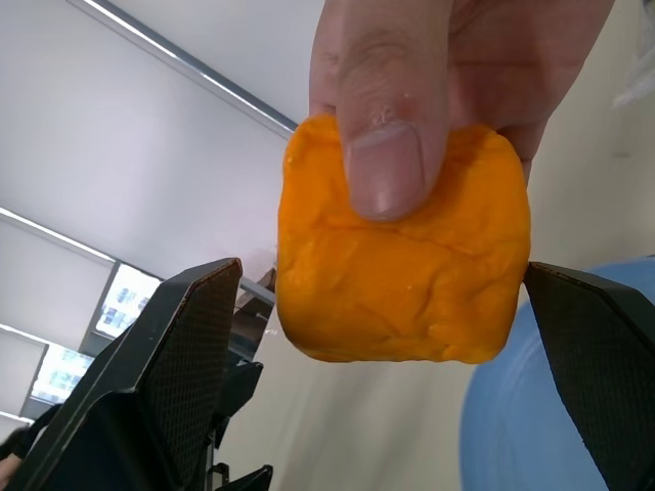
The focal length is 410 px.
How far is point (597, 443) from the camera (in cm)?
7.4
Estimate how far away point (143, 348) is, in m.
0.063
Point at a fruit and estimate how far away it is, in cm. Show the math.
Location: (403, 257)
Endpoints: (278, 236), (529, 247)
Apparent size = √((529 − 278)² + (247 − 236)²) = 251 px
Physical size ≈ 5.7 cm
Distance = focal length × physical size / apparent size = 410 × 5.7 / 251 = 9.3 cm
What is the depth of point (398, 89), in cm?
7.5
